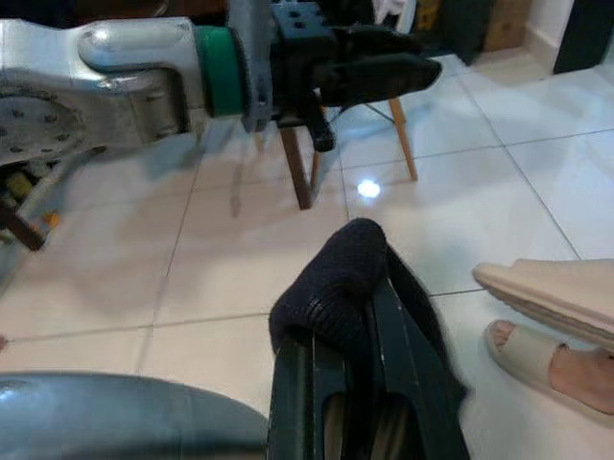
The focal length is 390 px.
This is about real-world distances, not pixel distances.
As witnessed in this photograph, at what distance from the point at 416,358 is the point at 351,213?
3.375 feet

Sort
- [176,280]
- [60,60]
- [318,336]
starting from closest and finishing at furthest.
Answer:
[318,336] → [60,60] → [176,280]

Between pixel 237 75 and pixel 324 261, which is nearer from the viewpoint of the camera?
pixel 324 261

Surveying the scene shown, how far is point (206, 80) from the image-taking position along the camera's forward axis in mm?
215

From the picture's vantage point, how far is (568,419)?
0.696m

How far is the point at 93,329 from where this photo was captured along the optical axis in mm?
987

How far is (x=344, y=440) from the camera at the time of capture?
66mm

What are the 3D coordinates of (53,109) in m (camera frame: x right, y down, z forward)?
(-0.129, -0.057, 0.197)

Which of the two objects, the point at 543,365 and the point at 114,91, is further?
the point at 543,365

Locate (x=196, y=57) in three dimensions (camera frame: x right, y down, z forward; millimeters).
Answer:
(-60, -88, 208)

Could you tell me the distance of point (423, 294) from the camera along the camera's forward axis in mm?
119

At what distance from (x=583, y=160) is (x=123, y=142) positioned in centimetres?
123.8

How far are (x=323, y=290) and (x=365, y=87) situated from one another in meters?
0.190

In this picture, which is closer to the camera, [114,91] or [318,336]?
[318,336]

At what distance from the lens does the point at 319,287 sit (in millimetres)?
75

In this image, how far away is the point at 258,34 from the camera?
0.669 feet

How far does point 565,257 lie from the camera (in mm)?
878

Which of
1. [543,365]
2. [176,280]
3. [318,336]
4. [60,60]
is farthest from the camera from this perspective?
[176,280]

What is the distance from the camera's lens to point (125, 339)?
95.7cm

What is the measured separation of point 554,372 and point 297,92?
0.701 meters

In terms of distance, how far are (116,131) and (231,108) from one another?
0.064 m

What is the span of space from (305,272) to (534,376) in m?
0.786

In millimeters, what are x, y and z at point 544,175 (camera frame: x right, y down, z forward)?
(652, -127, 1074)
